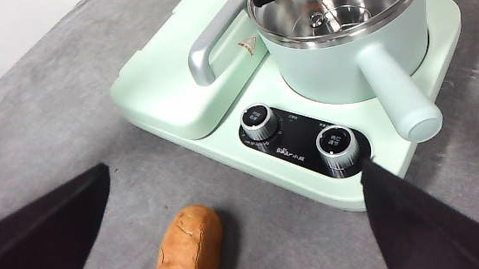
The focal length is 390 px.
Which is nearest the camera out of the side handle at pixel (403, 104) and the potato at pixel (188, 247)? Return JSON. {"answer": "side handle"}
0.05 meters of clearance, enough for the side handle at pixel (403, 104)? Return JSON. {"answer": true}
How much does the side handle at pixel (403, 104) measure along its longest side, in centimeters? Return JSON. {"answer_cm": 9}
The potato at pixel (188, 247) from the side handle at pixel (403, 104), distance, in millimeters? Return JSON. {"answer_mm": 221}
